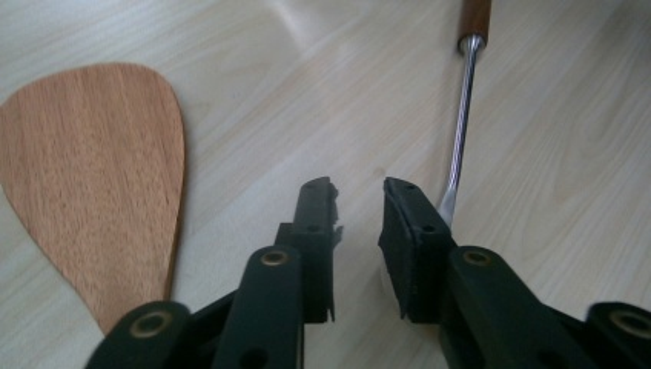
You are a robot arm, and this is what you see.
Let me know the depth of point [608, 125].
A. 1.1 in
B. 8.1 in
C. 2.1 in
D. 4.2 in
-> B
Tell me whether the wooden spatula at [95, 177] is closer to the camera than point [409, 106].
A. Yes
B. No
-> A
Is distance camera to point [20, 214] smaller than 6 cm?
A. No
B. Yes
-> A
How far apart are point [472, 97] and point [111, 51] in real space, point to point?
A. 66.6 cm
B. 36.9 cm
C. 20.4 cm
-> C
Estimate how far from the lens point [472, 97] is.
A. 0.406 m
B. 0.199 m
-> B
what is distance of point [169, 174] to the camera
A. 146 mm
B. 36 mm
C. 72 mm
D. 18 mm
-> A
